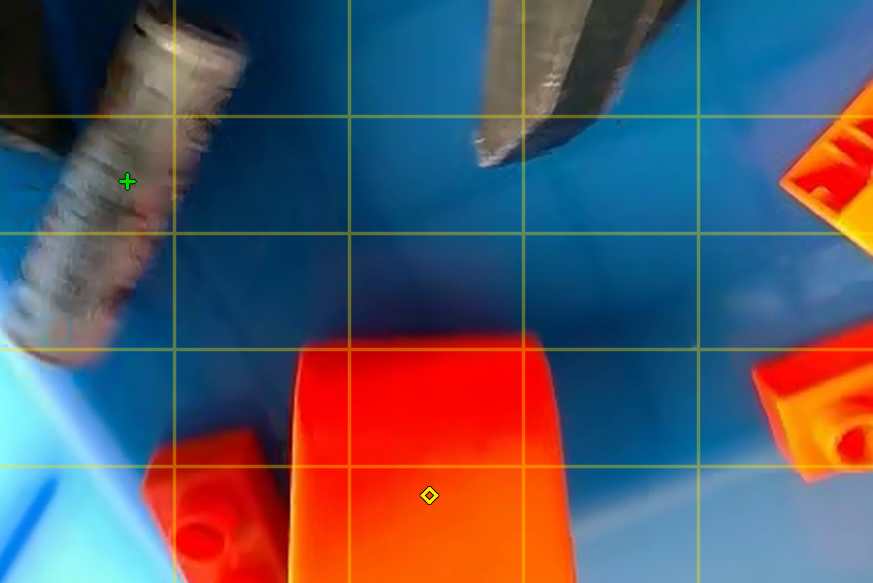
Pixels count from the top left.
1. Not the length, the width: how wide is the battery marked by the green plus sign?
0.6 inches
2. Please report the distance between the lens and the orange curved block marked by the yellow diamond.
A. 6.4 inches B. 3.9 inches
B.
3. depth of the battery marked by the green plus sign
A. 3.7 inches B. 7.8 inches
A.
